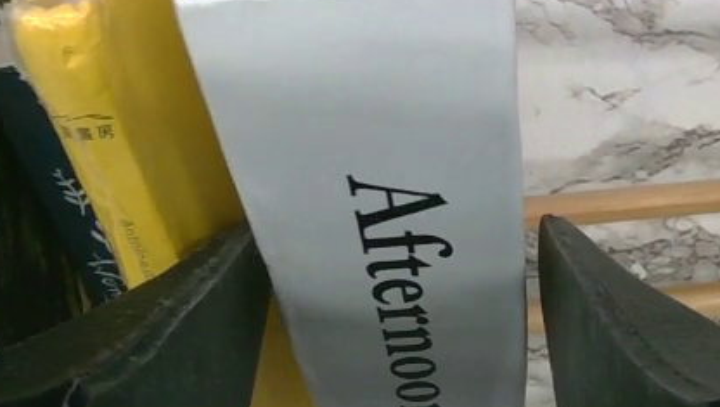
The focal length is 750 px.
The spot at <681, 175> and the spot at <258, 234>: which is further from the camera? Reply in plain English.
The farther one is the spot at <681, 175>.
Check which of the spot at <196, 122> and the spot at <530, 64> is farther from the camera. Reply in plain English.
Probably the spot at <530, 64>.
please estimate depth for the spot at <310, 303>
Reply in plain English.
That's 5.1 inches.
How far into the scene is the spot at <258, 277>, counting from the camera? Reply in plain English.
Maybe 5.4 inches.
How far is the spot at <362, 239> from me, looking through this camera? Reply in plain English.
The camera is 4.7 inches from the spot at <362, 239>.
